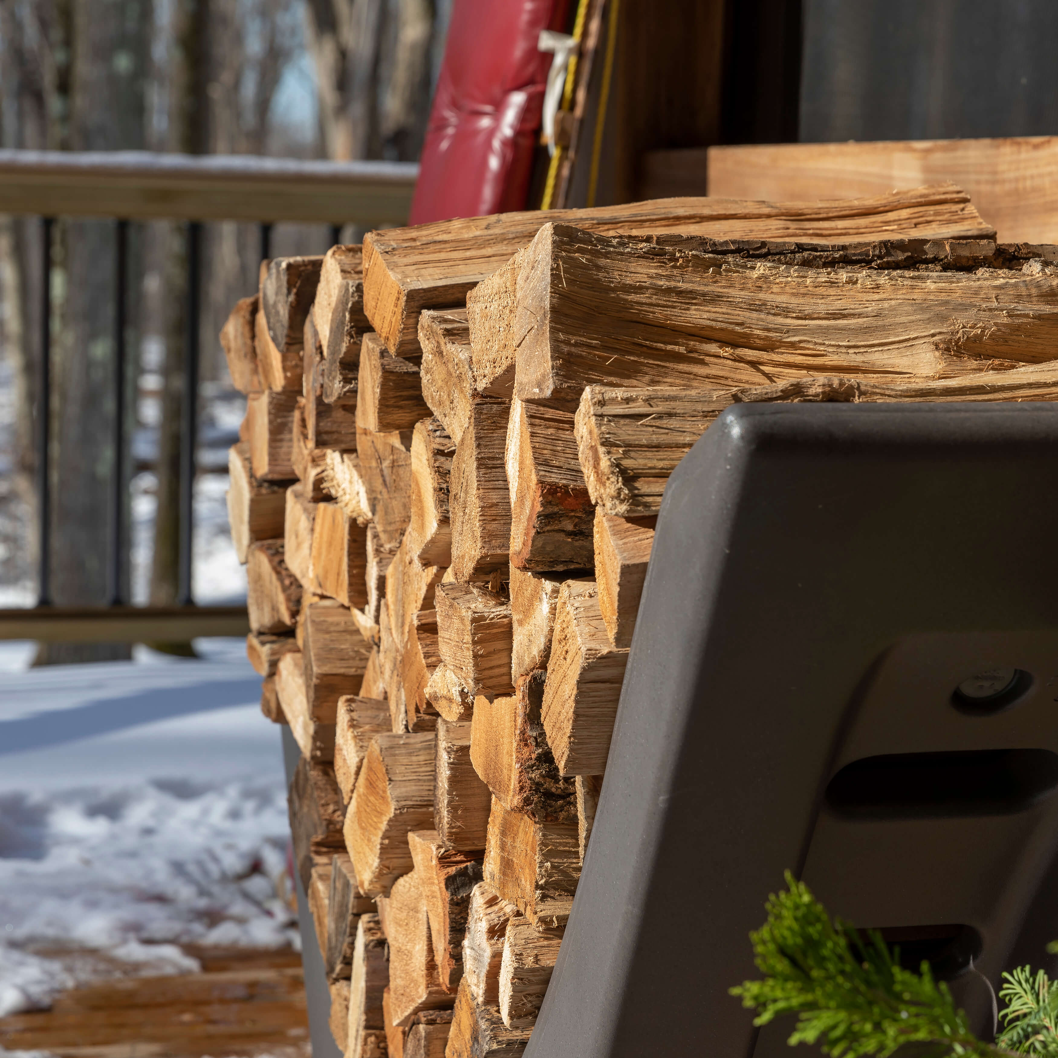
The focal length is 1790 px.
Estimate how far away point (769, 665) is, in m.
1.19
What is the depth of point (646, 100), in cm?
245.3
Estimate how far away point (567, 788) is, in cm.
140.4
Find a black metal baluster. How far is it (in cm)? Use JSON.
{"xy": [43, 420], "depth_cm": 320.0}
